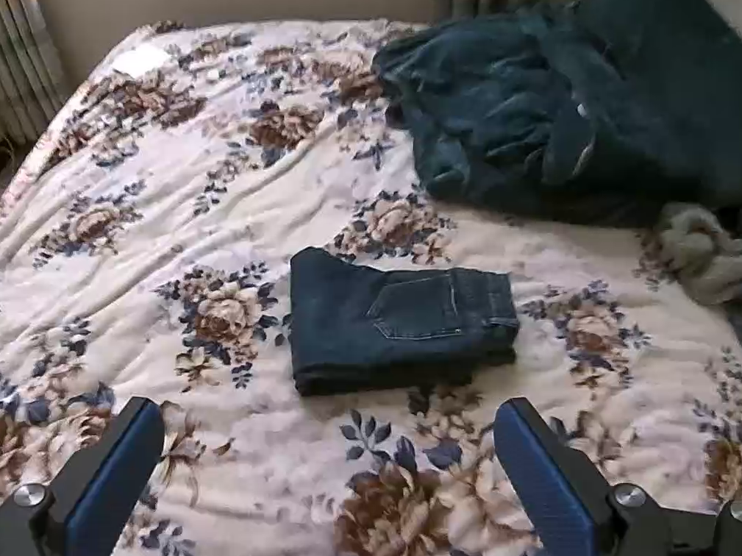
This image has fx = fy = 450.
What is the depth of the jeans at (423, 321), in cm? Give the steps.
Real size ≈ 29.3 cm
Edges: (293, 321), (517, 321)
Size in the image = 517 − 293 = 224 px
Depth = focal length × real size ÷ size in the image = 450 × 29.3 ÷ 224 = 58.9 cm
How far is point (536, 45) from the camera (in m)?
0.808
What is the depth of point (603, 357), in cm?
57.7
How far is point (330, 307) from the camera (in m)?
0.594
